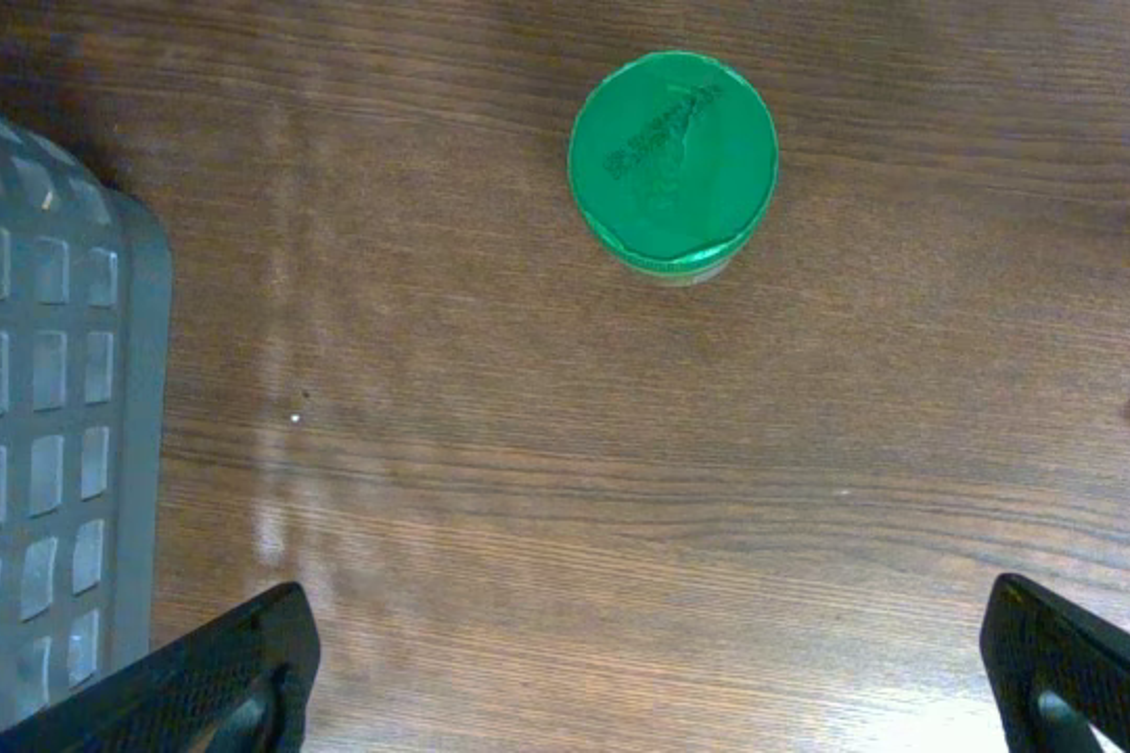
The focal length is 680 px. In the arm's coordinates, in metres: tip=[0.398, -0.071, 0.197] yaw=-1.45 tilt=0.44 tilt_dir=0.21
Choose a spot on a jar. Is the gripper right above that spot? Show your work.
Jar: at (672, 164)
Spot straight below the gripper: (670, 447)
Error right in the picture ≈ 0.001 m
Error up in the picture ≈ 0.099 m
Picture right, in the arm's axes = (cos(yaw), sin(yaw)) = (cos(-1.45), sin(-1.45)) = (0.121, -0.993)
Picture up, in the arm's axes = (-sin(yaw), cos(yaw)) = (0.993, 0.121)
Move = error right × picture right + error up × picture up = 0.001 × (0.121, -0.993) + 0.099 × (0.993, 0.121) = (0.098, 0.011) m
Target = tip + move = (0.398, -0.071) + (0.098, 0.011) = (0.496, -0.060) m
Distance to move = √(0.098² + 0.011²) = 0.099 m
Lined up (within 0.02 m)? 0.099 ≥ 0.02, so no
